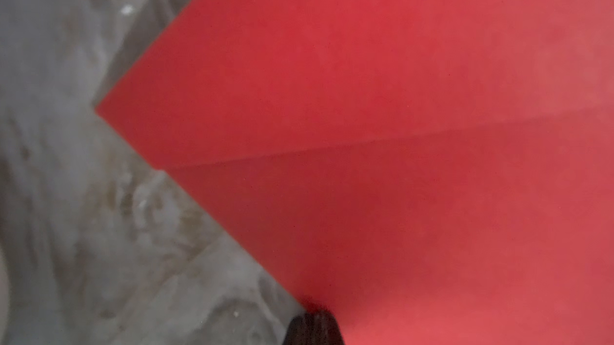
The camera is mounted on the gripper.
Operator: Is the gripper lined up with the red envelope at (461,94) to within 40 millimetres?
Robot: No.
